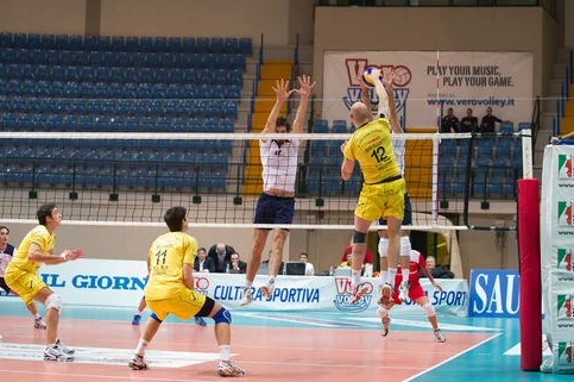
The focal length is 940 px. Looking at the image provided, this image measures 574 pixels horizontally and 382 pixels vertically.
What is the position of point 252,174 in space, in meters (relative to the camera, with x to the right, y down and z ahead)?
(-0.86, -0.41, 23.42)

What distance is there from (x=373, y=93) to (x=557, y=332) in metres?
17.0

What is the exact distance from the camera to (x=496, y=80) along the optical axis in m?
25.9

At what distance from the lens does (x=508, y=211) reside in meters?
22.5

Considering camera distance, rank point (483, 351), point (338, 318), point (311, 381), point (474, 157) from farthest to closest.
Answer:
point (474, 157), point (338, 318), point (483, 351), point (311, 381)

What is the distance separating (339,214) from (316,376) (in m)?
14.2

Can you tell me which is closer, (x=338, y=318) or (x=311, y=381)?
(x=311, y=381)

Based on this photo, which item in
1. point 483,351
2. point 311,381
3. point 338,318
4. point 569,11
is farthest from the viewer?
point 569,11

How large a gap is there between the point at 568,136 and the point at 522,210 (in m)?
0.96

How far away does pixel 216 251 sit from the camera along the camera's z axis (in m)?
20.6

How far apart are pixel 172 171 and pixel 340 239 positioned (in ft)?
15.3

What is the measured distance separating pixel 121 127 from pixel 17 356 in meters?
14.1

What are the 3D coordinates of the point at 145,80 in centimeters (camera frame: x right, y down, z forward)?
(-403, -315, 2683)

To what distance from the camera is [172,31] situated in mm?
29389

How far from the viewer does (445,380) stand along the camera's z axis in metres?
8.74

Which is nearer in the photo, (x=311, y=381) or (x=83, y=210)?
(x=311, y=381)

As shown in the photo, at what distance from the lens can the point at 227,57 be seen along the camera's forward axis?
27.7 m

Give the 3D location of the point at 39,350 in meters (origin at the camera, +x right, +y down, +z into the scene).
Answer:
(-2.91, 1.88, 11.13)

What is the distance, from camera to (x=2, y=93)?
26245mm

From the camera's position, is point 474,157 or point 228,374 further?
point 474,157

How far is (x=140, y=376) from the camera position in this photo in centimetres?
882

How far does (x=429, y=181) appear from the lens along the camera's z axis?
21677mm

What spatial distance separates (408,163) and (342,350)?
11571 mm
